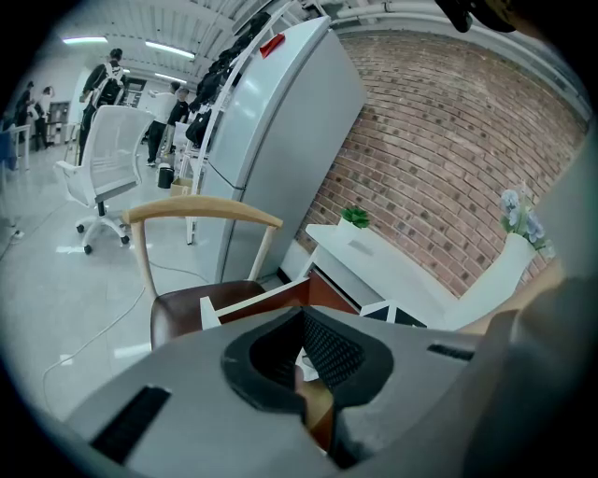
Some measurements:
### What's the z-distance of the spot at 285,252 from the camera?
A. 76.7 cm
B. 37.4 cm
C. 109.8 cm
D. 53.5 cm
C.

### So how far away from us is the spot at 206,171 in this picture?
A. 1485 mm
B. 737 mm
B.

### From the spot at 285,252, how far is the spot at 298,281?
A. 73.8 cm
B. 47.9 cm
A.

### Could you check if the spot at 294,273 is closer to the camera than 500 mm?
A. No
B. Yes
A.

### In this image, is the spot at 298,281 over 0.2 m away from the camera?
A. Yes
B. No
A.

